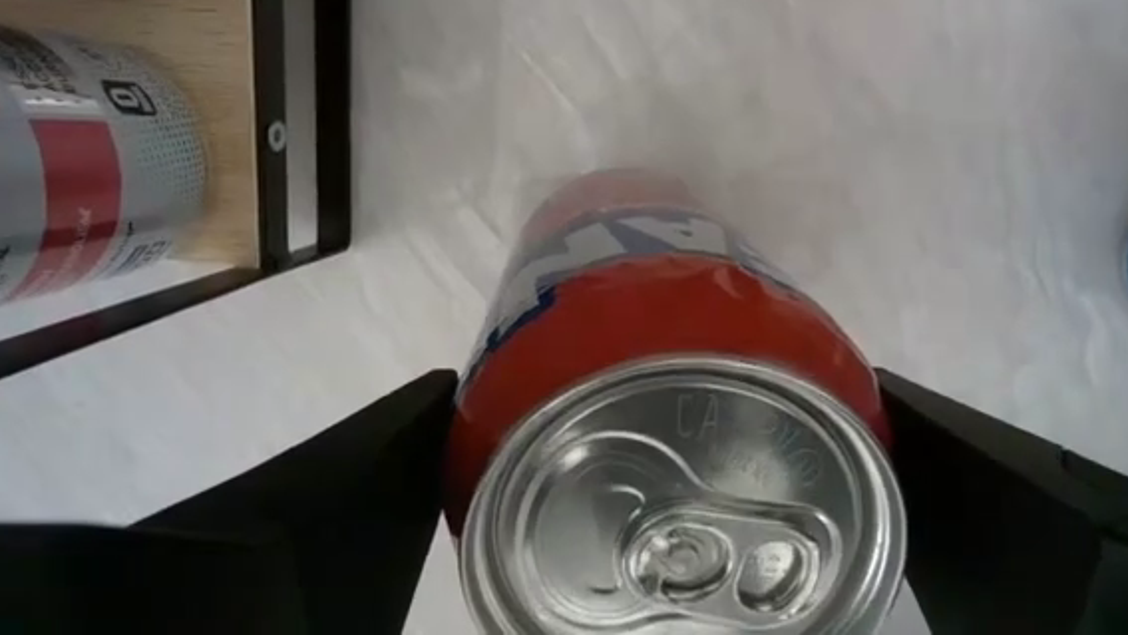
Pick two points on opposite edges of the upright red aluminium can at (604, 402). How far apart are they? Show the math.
Actual span ~ 5.5 cm
Endpoints: (456, 402), (880, 402)
Span in the image = 880 - 456 = 424 px
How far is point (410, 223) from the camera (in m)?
0.206
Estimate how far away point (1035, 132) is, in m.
0.181
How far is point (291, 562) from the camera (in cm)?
5.8
